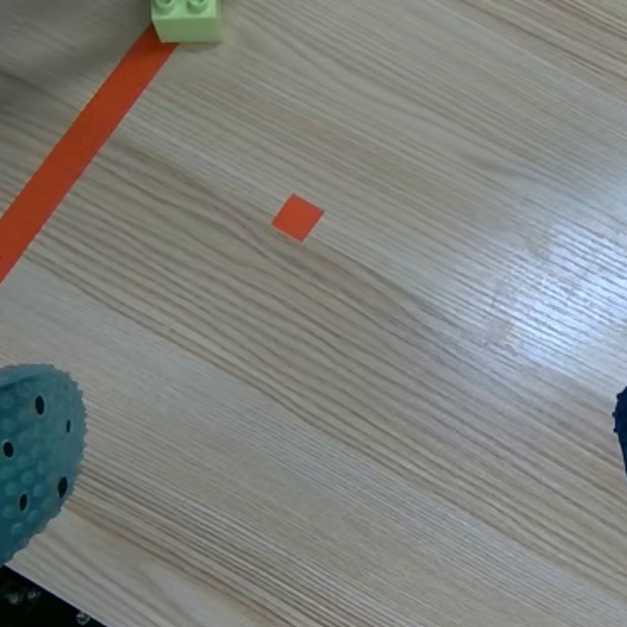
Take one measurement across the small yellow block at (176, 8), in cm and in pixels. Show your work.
Physical size ≈ 3.4 cm
Edge pixels: (151, 8), (219, 8)
Apparent size = 219 − 151 = 68 px
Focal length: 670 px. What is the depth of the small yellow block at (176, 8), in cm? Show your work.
Distance = focal length × physical size ÷ apparent size = 670 × 3.4 ÷ 68 = 33.5 cm
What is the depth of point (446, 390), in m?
0.32
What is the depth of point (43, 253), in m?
0.33
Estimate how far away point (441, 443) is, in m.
0.32
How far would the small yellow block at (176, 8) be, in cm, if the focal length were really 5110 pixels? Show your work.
Distance = focal length × physical size ÷ apparent size = 5110 × 3.4 ÷ 68 = 255.5 cm
